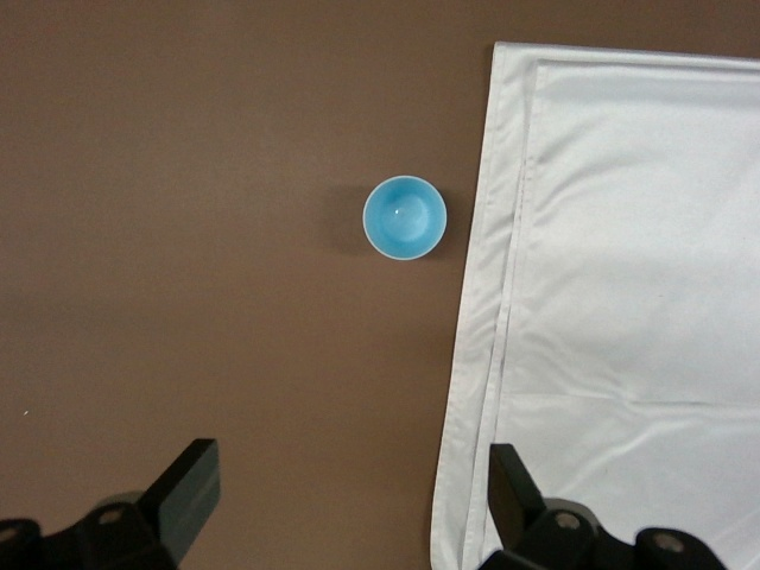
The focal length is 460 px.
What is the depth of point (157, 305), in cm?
53.3
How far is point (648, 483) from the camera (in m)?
0.53
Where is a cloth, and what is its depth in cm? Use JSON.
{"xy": [631, 310], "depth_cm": 50.5}
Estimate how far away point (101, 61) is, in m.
0.49
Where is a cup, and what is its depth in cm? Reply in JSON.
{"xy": [405, 217], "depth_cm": 50.2}
